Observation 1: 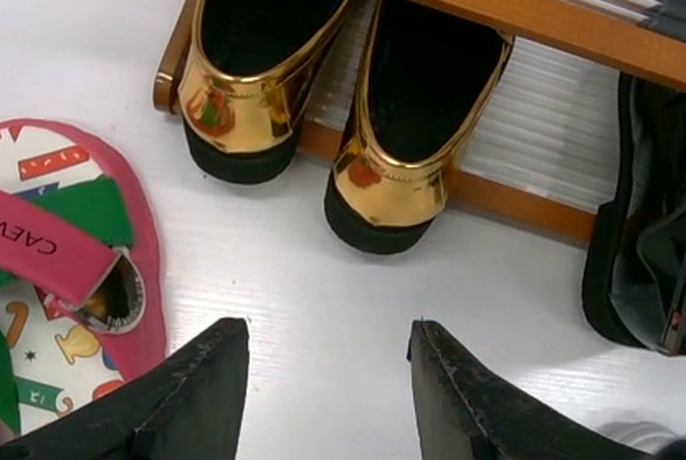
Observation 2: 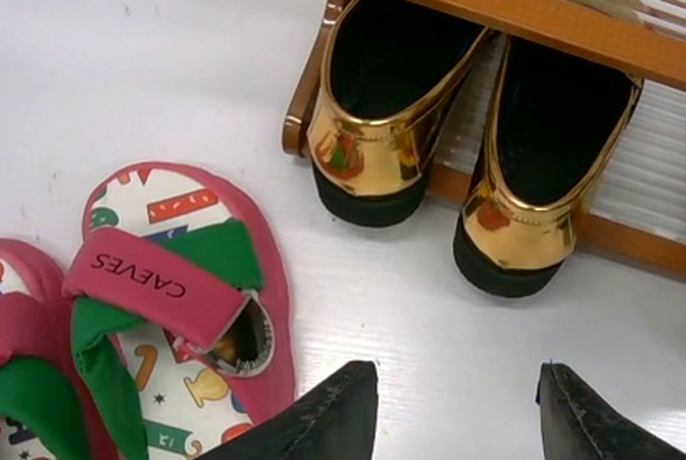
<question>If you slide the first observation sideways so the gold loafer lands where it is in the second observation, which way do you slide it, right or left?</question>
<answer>right</answer>
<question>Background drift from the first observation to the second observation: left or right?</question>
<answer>right</answer>
